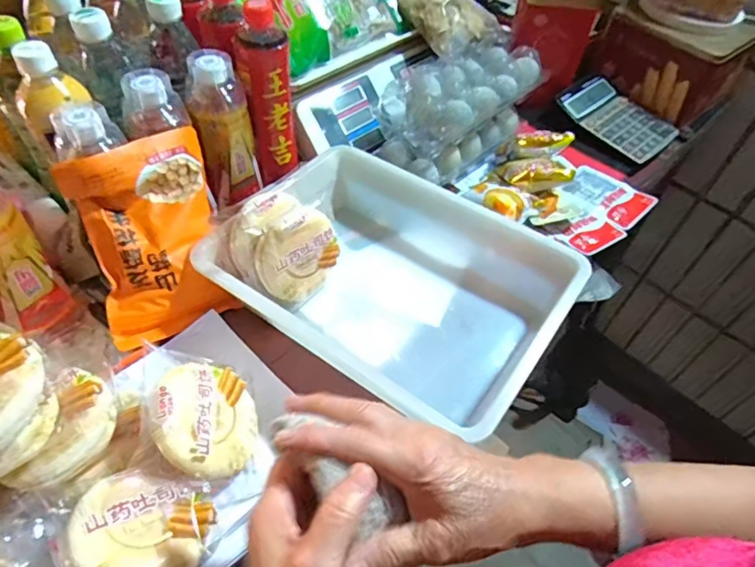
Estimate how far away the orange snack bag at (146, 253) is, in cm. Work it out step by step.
Endpoints: (120, 145), (177, 334)
Physical size ≈ 19.8 cm
Apparent size = √((177 − 120)² + (334 − 145)²) = 197 px
Focal length ≈ 510 px
Depth = focal length × physical size ÷ apparent size = 510 × 19.8 ÷ 197 = 51.3 cm
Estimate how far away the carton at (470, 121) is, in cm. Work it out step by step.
Endpoints: (383, 159), (534, 49)
Physical size ≈ 25.8 cm
Apparent size = √((534 − 383)² + (159 − 49)²) = 187 px
Depth = focal length × physical size ÷ apparent size = 510 × 25.8 ÷ 187 = 70.4 cm
